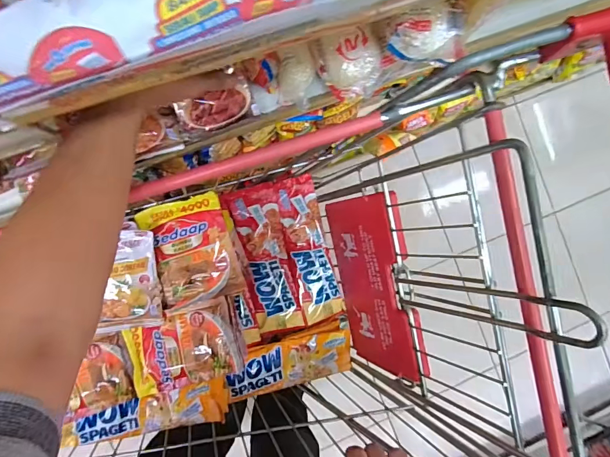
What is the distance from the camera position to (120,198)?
0.989 feet

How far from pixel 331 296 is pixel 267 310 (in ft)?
0.372

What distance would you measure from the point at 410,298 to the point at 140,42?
41.7 centimetres

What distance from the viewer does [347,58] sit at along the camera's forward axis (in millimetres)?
442

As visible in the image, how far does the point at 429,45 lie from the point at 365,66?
0.072 m

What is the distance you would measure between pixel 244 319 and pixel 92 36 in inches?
19.36

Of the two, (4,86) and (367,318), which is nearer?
(4,86)

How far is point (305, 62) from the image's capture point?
0.467m

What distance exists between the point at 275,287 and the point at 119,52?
0.483 meters

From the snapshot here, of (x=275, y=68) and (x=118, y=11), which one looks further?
(x=275, y=68)

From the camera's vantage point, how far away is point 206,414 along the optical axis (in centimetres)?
55.9

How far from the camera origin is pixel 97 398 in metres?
0.500

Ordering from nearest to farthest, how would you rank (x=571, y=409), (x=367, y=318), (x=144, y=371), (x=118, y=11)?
(x=118, y=11)
(x=571, y=409)
(x=144, y=371)
(x=367, y=318)

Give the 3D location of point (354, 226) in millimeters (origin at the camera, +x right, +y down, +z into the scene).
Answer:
(72, -3, 556)

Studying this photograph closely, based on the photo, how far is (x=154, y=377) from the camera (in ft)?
1.653

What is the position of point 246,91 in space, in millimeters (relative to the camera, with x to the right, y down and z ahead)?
(-72, -167, 461)

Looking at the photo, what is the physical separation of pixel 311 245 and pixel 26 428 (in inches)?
19.33

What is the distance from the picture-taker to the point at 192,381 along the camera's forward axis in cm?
50.8

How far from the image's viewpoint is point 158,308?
50.3 cm

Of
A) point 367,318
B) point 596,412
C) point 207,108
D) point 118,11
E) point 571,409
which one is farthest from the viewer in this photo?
point 596,412

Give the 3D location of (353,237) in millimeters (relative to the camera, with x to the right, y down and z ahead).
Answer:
(71, 13, 557)

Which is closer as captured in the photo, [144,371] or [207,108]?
[207,108]

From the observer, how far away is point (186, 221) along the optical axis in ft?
1.656
